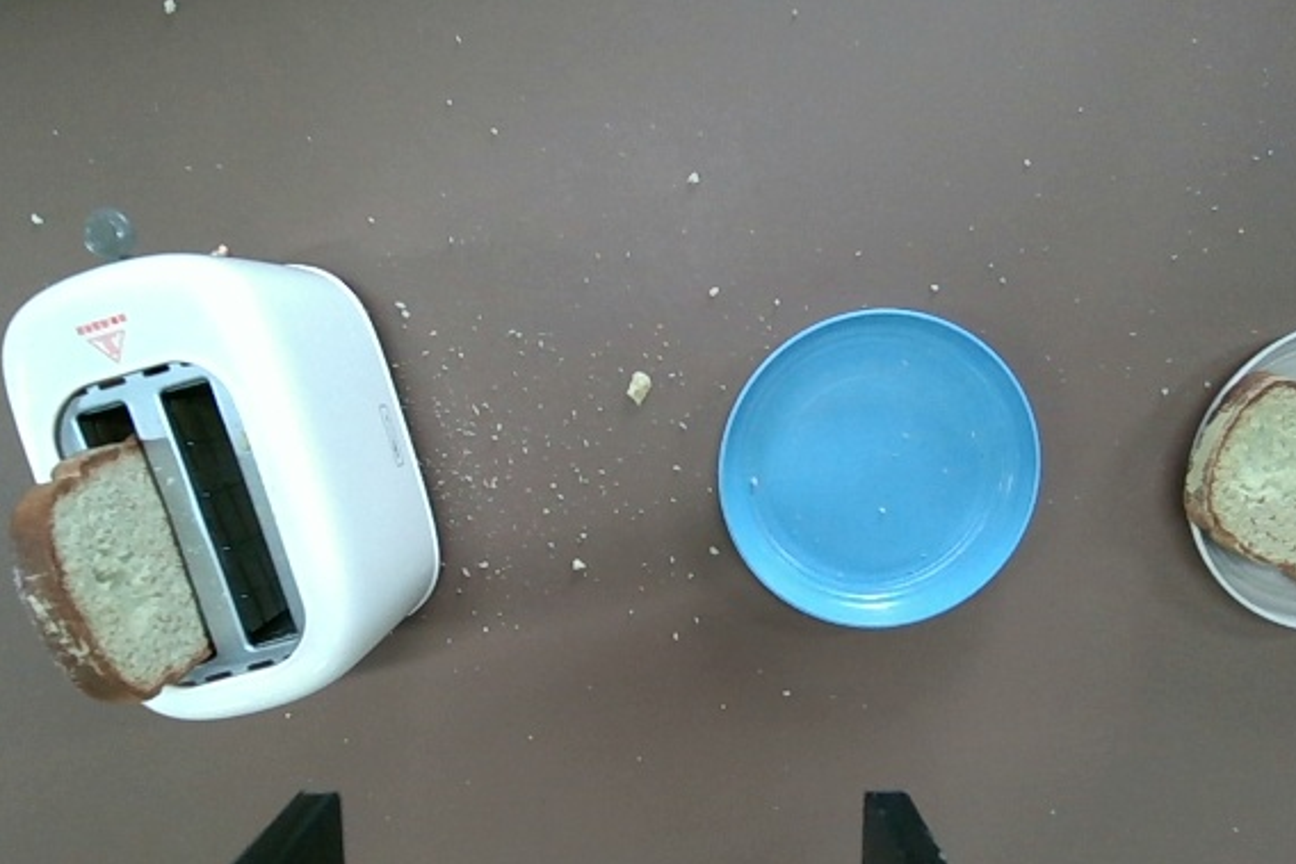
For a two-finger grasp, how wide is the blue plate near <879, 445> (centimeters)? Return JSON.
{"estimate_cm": 19.7}
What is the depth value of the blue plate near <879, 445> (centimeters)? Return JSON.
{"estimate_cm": 55.6}
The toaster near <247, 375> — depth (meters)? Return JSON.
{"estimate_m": 0.402}
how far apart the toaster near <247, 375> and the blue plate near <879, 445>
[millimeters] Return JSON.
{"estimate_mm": 362}
